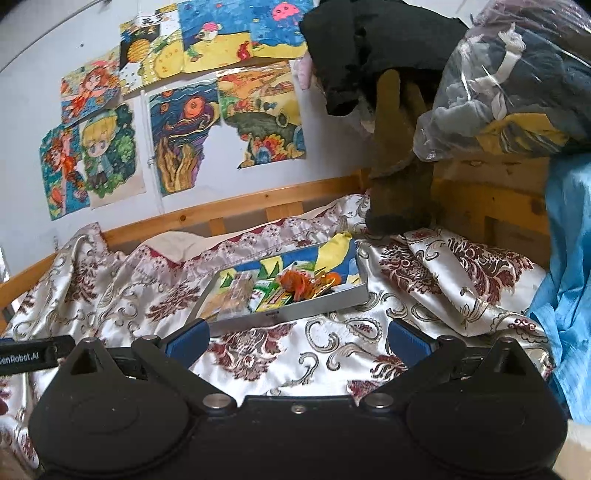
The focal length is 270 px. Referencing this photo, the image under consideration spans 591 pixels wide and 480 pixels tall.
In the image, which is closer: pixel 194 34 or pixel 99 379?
pixel 99 379

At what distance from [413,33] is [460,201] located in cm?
38.1

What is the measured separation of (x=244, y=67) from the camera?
793 millimetres

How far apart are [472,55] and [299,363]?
508 millimetres

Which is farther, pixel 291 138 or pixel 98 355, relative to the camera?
pixel 291 138

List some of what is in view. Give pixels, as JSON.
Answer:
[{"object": "plastic bag", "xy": [509, 85]}]

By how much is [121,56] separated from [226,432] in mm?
1205

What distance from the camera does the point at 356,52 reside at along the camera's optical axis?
48.0cm

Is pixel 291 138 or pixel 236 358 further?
pixel 291 138

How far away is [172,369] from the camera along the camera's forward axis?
0.068 meters

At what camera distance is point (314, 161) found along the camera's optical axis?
92.9cm

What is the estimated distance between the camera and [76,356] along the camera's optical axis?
6.4 cm

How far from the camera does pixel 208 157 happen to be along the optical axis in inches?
34.36

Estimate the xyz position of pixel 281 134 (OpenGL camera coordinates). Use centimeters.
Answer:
(-6.0, 41.6, -88.6)

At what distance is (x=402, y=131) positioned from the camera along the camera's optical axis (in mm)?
476

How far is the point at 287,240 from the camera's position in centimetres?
79.2

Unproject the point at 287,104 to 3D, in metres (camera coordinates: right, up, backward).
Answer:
(-0.041, 0.522, -0.856)

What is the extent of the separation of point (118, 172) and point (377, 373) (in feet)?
3.344
